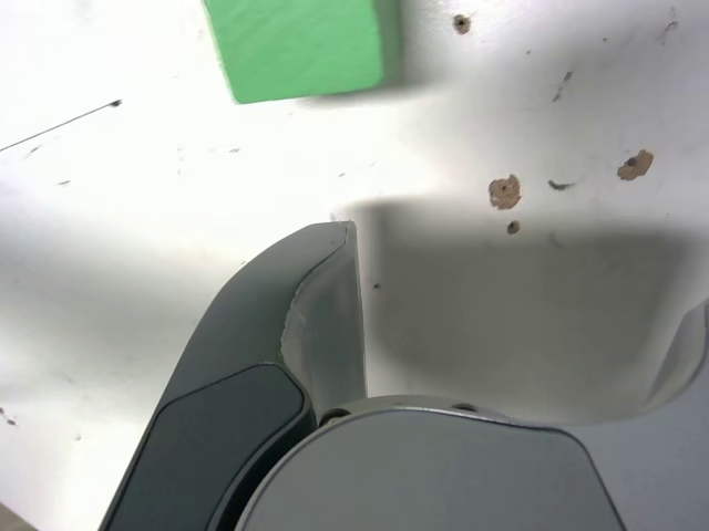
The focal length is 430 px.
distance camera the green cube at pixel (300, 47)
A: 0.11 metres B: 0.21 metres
A

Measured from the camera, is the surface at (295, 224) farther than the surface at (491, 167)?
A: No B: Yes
B

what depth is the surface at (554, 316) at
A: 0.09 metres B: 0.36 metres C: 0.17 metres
C

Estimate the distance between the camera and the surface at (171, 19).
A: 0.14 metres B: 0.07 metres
A

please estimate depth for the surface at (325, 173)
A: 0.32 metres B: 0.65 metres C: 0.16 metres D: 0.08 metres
C

